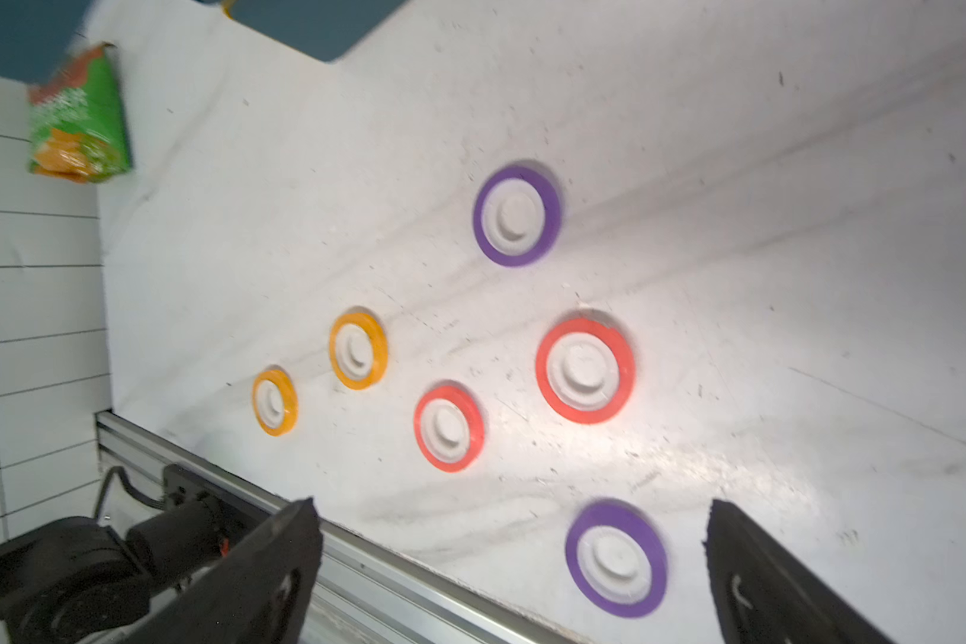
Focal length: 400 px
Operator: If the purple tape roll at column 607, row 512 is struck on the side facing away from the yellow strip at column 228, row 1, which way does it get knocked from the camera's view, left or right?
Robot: left
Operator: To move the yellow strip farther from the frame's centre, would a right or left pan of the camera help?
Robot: right
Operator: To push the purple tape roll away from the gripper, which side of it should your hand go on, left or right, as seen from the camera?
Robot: left
